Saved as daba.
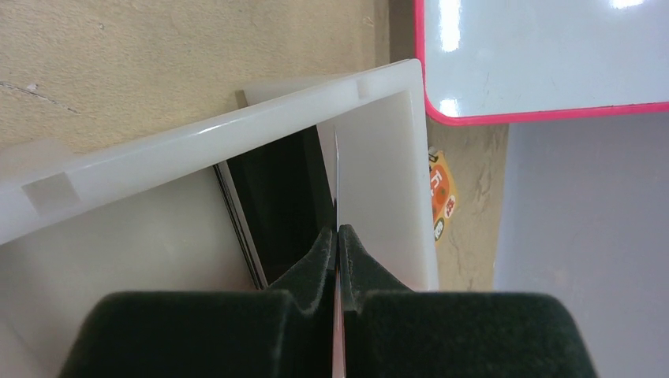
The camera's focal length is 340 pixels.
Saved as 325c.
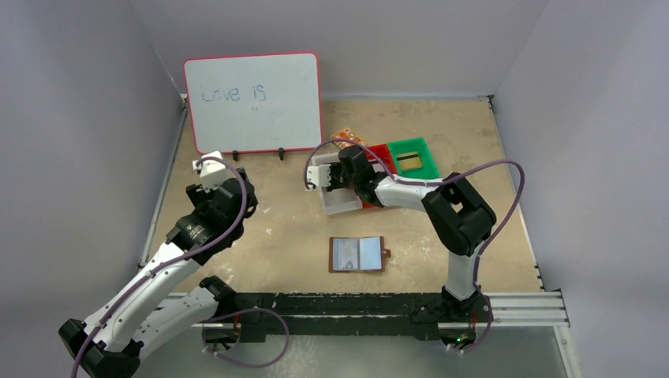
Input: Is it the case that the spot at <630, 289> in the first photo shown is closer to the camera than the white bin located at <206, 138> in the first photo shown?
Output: No
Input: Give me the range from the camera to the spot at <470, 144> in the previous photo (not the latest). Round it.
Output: 34 centimetres
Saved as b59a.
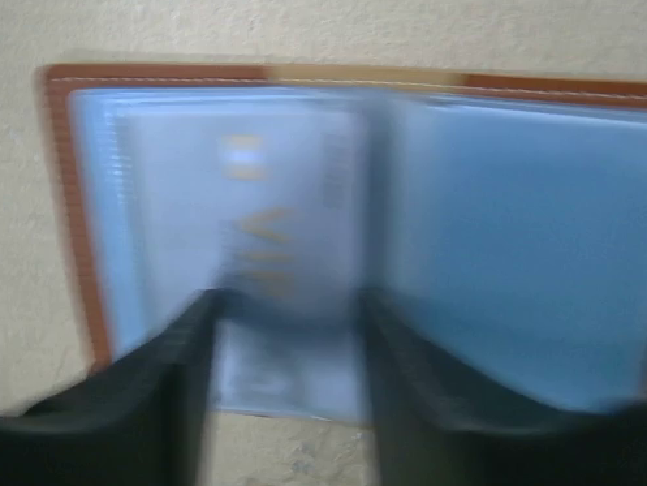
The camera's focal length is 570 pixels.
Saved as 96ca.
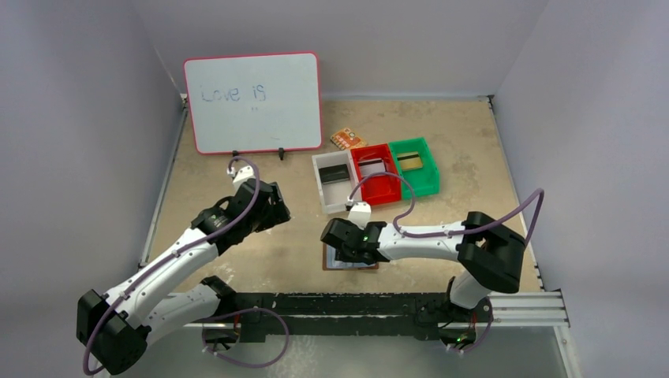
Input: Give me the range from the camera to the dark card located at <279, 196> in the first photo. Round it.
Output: 17 centimetres
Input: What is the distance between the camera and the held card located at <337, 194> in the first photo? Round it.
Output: 17 centimetres
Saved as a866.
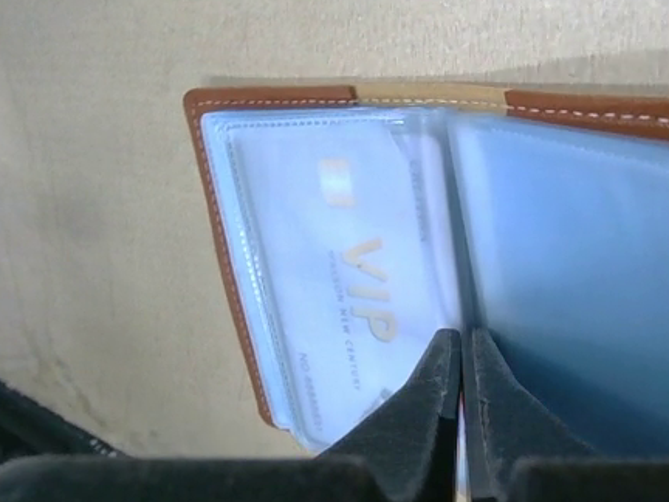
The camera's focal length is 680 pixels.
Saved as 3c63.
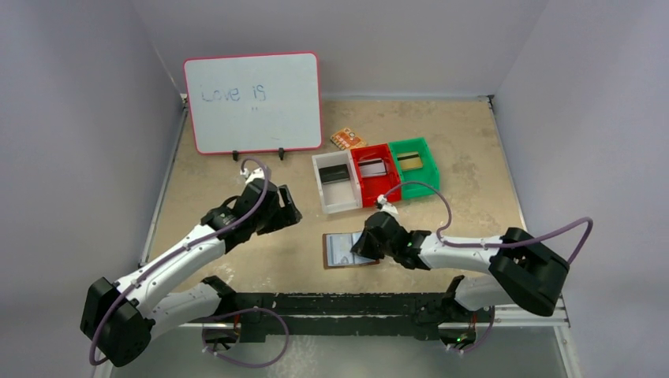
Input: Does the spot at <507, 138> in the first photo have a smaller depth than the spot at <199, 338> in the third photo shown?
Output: No
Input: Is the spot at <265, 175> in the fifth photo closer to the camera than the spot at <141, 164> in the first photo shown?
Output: No
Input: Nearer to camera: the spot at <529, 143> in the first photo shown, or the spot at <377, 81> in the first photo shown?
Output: The spot at <377, 81> in the first photo shown
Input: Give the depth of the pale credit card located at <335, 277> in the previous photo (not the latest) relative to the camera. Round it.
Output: 16 centimetres
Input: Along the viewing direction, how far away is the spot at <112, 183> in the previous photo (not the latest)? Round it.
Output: 24 centimetres
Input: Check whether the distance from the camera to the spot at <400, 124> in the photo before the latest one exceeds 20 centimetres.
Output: No
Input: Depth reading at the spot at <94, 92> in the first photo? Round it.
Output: 13 centimetres
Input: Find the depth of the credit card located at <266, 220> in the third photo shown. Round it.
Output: 14 centimetres
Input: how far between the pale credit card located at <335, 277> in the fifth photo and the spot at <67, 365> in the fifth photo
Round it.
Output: 22 centimetres
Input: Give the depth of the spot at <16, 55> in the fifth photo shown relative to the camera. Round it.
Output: 26 centimetres
